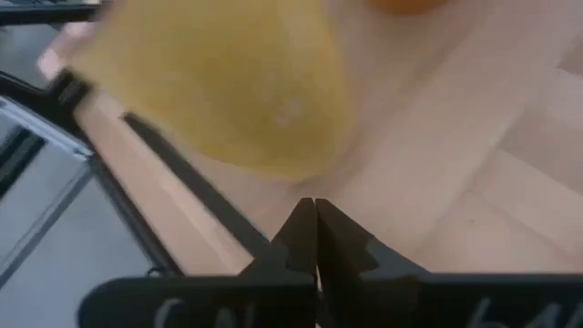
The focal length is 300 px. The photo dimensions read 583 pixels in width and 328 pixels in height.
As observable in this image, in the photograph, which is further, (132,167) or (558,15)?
(132,167)

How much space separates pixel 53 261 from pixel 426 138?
22.34 inches

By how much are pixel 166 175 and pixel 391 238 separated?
0.349 metres

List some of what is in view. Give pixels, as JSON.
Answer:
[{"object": "yellow-orange mug", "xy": [238, 91]}]

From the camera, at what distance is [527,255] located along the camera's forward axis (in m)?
0.251

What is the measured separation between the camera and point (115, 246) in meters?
0.423

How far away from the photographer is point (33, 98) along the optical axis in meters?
0.491

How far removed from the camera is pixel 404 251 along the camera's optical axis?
15.8cm

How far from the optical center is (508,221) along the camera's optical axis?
10.34 inches

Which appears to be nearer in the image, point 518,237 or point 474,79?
point 474,79

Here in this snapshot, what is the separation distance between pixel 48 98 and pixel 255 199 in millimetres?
530

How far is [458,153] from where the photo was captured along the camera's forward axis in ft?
0.519

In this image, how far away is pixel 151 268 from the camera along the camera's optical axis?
0.388m

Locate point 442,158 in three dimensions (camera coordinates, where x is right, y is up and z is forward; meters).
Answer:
(0.082, 0.003, 0.160)

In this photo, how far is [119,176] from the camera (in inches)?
17.89

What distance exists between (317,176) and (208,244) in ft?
0.785

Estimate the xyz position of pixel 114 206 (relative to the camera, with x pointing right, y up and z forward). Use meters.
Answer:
(-0.267, -0.063, 0.443)

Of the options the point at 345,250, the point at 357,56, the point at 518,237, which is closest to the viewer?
the point at 345,250
